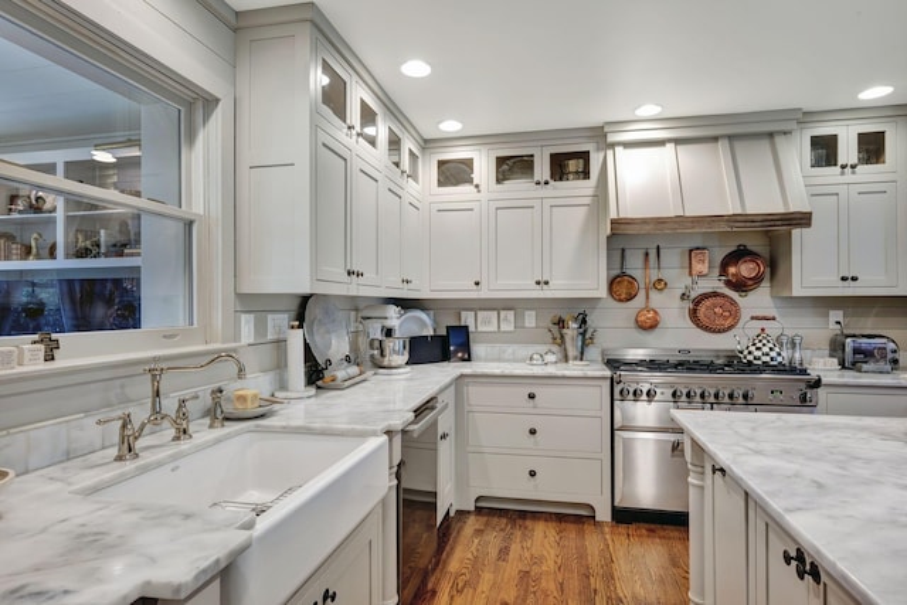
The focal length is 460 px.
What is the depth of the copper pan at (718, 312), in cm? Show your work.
Edge pixels: (688, 312), (741, 312)
True size ≈ 37.4 cm
Size in the image = 741 − 688 = 53 px
Depth = focal length × true size / size in the image = 460 × 37.4 / 53 = 324.6 cm
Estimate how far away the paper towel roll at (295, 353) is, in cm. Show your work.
Edge pixels: (295, 321), (296, 392)
True size ≈ 31.8 cm
Size in the image = √((296 − 295)² + (392 − 321)²) = 71 px
Depth = focal length × true size / size in the image = 460 × 31.8 / 71 = 206.0 cm
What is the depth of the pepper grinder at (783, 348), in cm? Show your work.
Edge pixels: (782, 332), (785, 364)
True size ≈ 21.6 cm
Size in the image = √((785 − 782)² + (364 − 332)²) = 32 px
Depth = focal length × true size / size in the image = 460 × 21.6 / 32 = 310.5 cm
